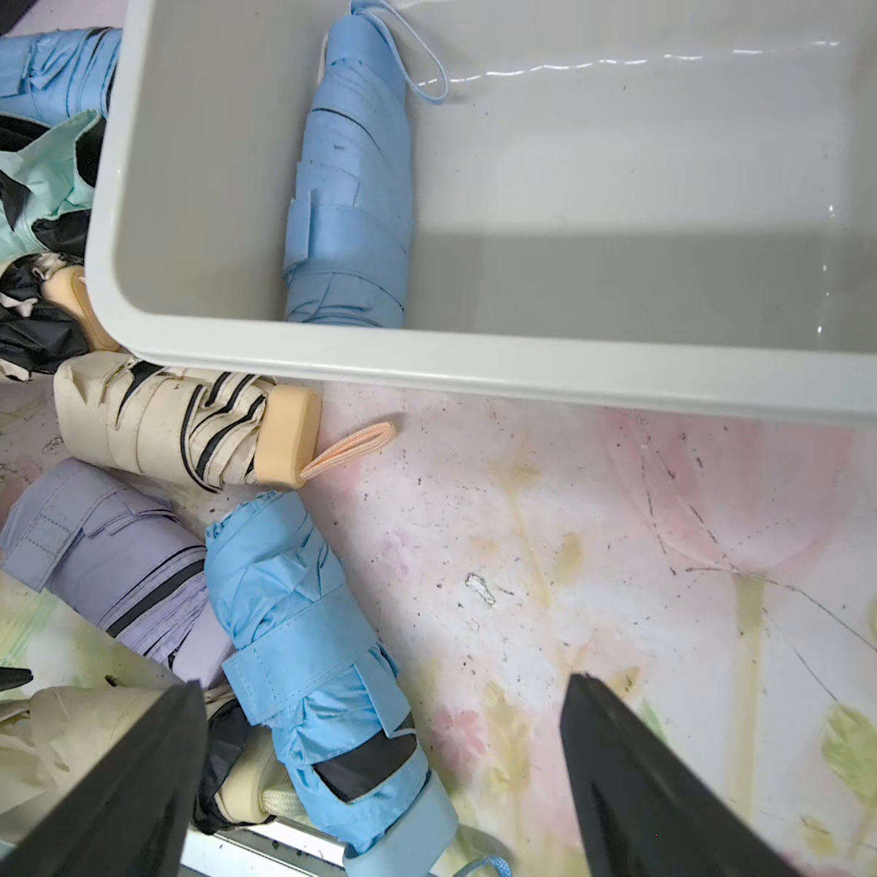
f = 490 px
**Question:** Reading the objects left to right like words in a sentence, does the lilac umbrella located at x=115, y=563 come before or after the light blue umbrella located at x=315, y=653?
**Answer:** Before.

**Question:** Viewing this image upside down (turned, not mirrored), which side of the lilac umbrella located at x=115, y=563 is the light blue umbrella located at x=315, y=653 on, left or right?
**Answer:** Left.

